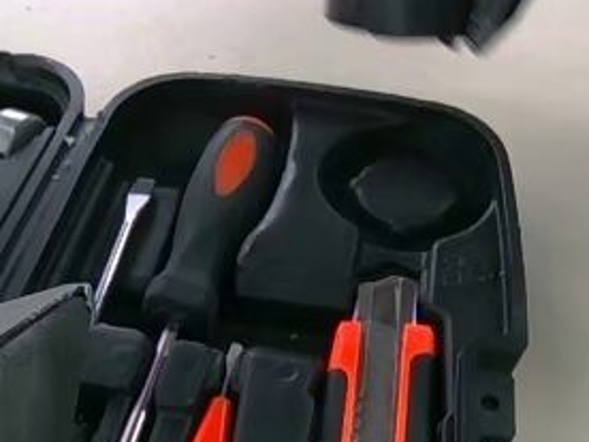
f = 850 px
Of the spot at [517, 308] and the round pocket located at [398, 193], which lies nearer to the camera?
The spot at [517, 308]
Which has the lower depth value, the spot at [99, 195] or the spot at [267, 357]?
The spot at [267, 357]
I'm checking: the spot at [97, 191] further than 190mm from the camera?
Yes
